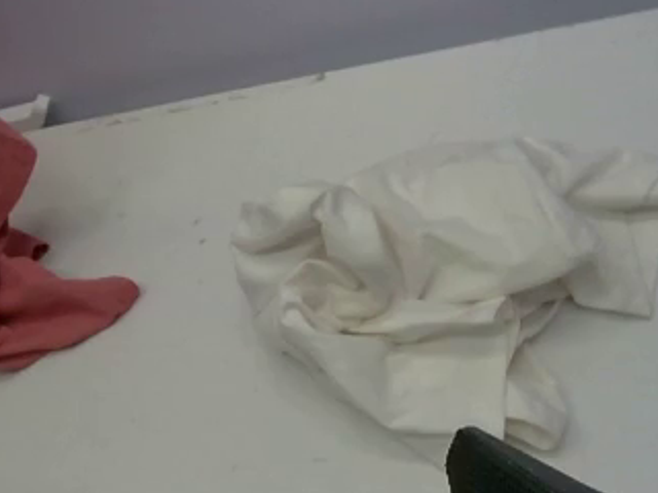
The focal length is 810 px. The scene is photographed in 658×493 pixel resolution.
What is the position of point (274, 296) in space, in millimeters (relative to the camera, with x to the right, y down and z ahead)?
(-38, 35, 557)

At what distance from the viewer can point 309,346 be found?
0.529m

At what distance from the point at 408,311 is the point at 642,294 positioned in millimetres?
160

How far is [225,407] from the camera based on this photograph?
0.600 metres

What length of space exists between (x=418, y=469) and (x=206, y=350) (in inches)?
7.99

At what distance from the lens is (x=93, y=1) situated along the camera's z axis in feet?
2.742

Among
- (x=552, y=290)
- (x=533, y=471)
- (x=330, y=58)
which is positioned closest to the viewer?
(x=533, y=471)

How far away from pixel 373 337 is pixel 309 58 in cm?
41.4

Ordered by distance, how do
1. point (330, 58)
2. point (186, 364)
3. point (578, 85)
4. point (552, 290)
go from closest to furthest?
point (552, 290), point (186, 364), point (578, 85), point (330, 58)

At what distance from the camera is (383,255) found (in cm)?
52.5

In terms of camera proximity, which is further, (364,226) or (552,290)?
(552,290)

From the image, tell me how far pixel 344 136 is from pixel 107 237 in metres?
0.242

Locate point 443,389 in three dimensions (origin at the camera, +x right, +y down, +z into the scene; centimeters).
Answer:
(7.2, 9.2, 52.8)

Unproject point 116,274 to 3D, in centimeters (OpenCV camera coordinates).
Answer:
(-19.6, 2.5, 73.0)

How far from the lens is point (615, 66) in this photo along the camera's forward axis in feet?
2.384

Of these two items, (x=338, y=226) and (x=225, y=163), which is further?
(x=225, y=163)

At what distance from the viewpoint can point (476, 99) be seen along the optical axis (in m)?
0.748

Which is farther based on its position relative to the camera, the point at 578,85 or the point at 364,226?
the point at 578,85

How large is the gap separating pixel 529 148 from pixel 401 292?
0.153 meters

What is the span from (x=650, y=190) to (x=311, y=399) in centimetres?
28.2

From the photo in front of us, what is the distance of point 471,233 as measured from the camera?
0.552m

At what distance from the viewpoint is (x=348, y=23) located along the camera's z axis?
2.749ft

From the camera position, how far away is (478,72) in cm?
77.0
